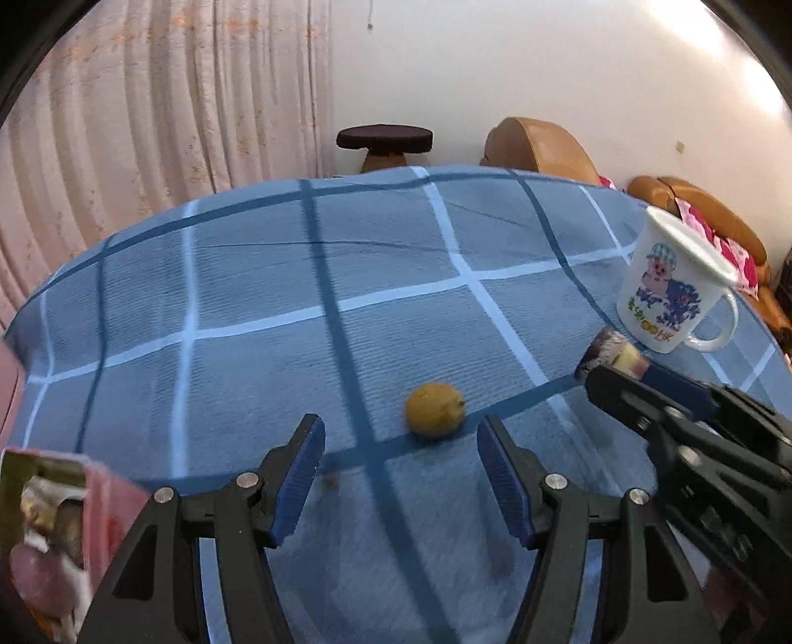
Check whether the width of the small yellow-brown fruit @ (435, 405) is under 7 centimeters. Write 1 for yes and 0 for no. 1
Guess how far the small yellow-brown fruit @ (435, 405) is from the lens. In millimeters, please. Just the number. 135
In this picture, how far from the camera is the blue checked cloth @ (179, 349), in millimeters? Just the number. 169
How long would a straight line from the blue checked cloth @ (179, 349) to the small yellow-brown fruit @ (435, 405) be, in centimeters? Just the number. 17.2
